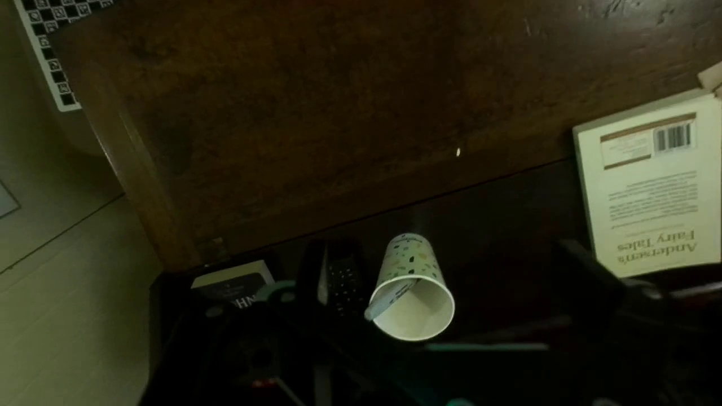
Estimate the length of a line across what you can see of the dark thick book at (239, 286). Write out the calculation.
True size ~ 9.5 cm
Edges: (205, 295), (272, 279)
Size in pixels = sqrt((272 - 205)**2 + (295 - 279)**2) = 69 px
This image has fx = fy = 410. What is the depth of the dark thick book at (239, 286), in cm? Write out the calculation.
Distance from the camera = focal length * true size / size in pixels = 410 * 9.5 / 69 = 56.4 cm
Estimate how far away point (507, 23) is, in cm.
41.3
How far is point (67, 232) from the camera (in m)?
1.018
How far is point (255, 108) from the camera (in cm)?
47.5
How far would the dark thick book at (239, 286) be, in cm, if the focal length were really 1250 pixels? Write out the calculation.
Distance from the camera = focal length * true size / size in pixels = 1250 * 9.5 / 69 = 172.1 cm
